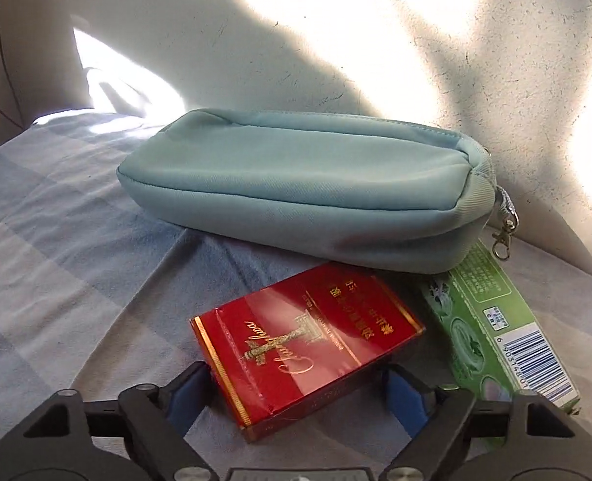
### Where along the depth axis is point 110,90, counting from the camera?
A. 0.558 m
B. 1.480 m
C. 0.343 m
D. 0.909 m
C

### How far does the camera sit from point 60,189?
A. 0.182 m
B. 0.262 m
B

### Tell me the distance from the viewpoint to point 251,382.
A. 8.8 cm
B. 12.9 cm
B

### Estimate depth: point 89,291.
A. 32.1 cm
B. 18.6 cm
B

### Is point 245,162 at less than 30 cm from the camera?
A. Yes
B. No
A

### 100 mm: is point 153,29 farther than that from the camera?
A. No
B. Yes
B

